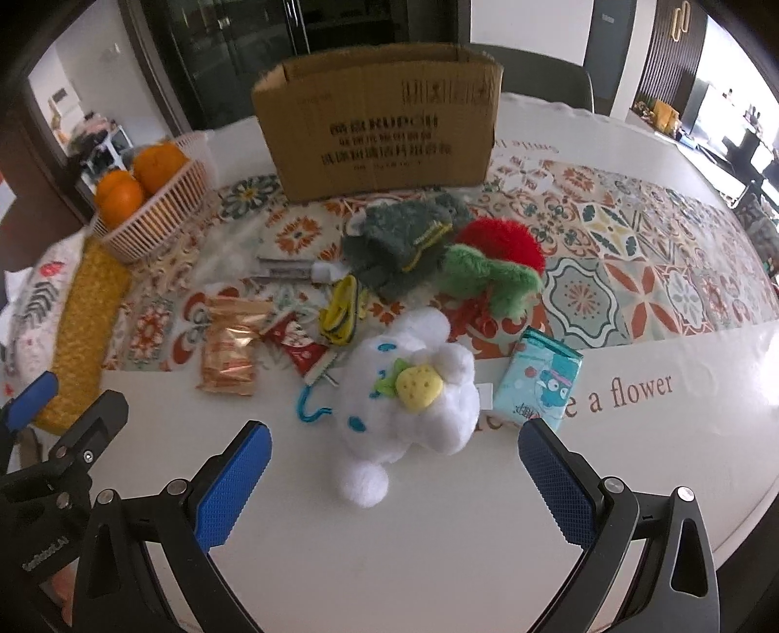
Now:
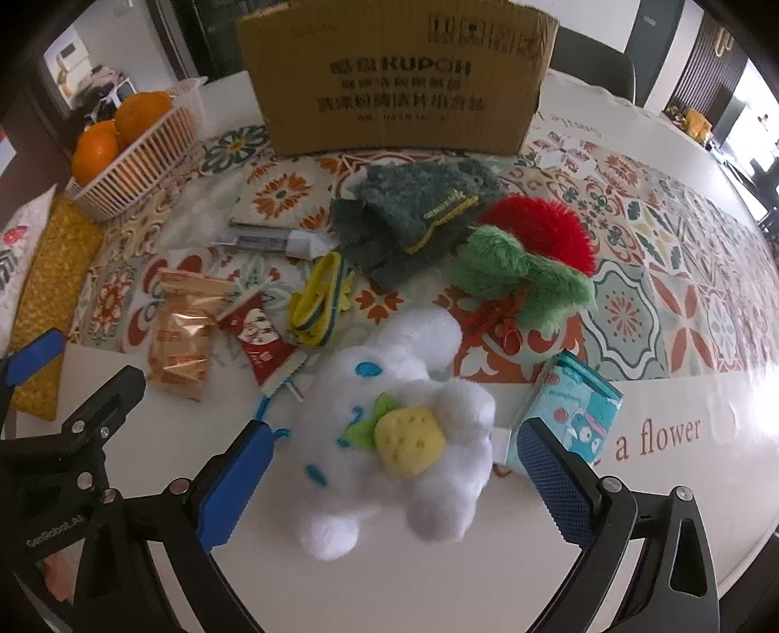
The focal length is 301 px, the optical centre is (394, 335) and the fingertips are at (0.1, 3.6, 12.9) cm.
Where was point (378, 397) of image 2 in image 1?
[395, 361]
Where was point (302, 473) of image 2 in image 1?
[345, 426]
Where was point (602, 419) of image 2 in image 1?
[565, 373]
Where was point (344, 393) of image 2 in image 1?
[371, 363]
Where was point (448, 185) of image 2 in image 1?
[429, 217]
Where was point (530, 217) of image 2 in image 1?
[489, 234]
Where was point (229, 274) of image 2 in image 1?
[265, 299]
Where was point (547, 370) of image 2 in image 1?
[517, 344]
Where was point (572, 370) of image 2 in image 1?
[535, 340]
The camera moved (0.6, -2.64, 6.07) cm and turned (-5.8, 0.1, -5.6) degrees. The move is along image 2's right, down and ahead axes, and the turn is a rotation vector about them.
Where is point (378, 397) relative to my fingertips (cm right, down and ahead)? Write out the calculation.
Same point in image 1: (395, 361)
Lens distortion: small
With the camera's turn undone = (395, 361) rotated by (5.8, -0.1, 5.6) degrees = (393, 330)
Disparity in y = 330 - 397 = -67 px
Pixels from centre = 330 - 335 = -5 px
Depth = (focal length × move down - pixels from centre × move ahead) / disparity = (301 × (-2.64) - (-5) × 6.07) / (-67) = (-794.64 - (-30.35)) / (-67) = -764.29 / (-67) = 11.4 cm
Right of the camera = (x - centre x) × depth / focal length = (378 - 394) × 11.4 / 301 = -0.6 cm
Down from the camera = (y - centre y) × depth / focal length = (397 - 335) × 11.4 / 301 = 2.3 cm
Offset = (right, down, depth) - fingertips = (-0.6, 2.3, 11.4) - (0.1, 3.6, 12.9) = (-0.7, -1.3, -1.5) cm
Is that point where the fingertips would close? maybe
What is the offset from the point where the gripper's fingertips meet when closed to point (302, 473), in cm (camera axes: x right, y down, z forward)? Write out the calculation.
Same point in image 1: (345, 426)
Lens distortion: too large to triangulate
Estimated depth ≈ 11.8 cm
Right of the camera ≈ -4.0 cm
Down from the camera ≈ 6.1 cm
Offset = (right, down, depth) - fingertips = (-4.0, 6.1, 11.8) - (0.1, 3.6, 12.9) = (-4.1, 2.5, -1.1) cm
Is that point where the fingertips would close? no
